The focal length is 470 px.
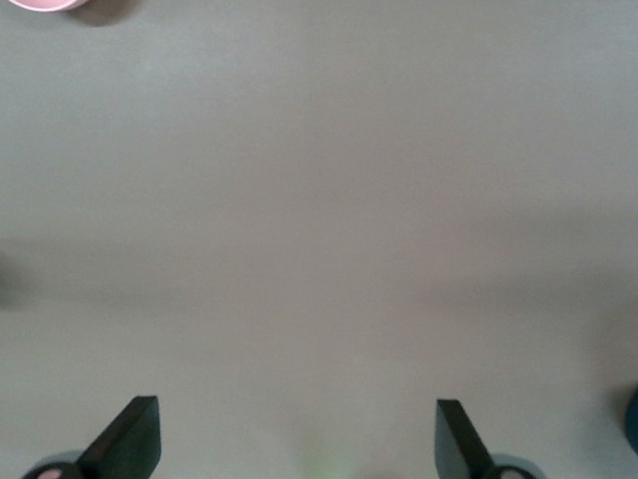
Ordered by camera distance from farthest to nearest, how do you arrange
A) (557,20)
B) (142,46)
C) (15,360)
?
(15,360)
(142,46)
(557,20)

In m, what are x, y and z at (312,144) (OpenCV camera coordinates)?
(-0.008, -0.113, 0.560)

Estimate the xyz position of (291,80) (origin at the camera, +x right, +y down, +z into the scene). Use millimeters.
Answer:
(-31, -183, 542)

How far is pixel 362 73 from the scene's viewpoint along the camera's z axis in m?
0.532

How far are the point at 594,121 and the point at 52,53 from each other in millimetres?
636

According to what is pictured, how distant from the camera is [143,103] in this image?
566 millimetres

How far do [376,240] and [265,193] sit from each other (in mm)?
150

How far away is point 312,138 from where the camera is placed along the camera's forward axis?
0.558 m

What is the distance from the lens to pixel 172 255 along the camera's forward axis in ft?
2.032

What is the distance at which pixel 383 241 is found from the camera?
1.922 ft

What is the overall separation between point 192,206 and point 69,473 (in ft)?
1.662

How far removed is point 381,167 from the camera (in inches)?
22.05

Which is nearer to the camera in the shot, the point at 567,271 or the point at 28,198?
the point at 567,271

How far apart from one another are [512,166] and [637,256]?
0.196 metres

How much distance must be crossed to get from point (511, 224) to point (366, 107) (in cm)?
22.5

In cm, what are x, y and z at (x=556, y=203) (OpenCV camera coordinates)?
(28.4, -4.4, 55.1)

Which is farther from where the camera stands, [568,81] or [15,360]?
[15,360]

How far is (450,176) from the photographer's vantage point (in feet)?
1.821

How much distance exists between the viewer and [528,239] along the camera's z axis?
22.33 inches

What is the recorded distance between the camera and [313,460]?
0.693 meters

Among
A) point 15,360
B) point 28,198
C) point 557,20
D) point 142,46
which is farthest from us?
point 15,360

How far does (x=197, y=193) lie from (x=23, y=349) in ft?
1.188

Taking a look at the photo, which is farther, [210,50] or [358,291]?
[358,291]
